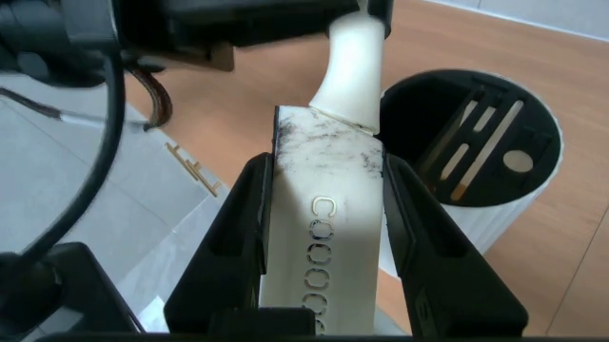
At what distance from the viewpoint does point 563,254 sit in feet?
1.175

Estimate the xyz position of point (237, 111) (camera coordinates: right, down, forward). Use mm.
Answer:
(-132, -120, 627)

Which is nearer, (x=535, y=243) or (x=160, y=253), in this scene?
(x=535, y=243)

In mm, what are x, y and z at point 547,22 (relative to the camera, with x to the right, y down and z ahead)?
(441, -267, 544)

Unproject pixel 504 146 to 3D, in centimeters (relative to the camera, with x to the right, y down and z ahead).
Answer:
(15.9, -1.9, 23.9)

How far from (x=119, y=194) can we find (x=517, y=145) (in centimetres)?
120.0

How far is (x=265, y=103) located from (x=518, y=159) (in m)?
0.477

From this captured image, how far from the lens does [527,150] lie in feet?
0.757

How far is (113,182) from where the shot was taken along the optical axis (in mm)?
1072

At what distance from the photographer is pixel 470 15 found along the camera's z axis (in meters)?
0.636

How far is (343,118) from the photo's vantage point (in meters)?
0.131

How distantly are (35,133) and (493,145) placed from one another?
1.109 meters

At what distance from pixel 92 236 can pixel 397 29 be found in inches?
47.30

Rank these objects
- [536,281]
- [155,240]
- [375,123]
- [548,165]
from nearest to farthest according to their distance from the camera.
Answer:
[375,123]
[548,165]
[536,281]
[155,240]

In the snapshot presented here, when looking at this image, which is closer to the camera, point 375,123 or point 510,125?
point 375,123

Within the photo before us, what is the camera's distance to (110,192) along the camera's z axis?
107.7cm

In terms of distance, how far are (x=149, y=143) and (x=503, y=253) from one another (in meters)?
1.083

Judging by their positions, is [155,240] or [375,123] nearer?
[375,123]

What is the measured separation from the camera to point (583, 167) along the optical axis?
411mm

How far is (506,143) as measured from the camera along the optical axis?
239 mm

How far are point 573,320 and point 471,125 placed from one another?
25.4 centimetres

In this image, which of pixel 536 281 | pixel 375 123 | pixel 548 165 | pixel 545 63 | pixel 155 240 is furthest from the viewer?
pixel 155 240

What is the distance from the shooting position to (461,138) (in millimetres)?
253
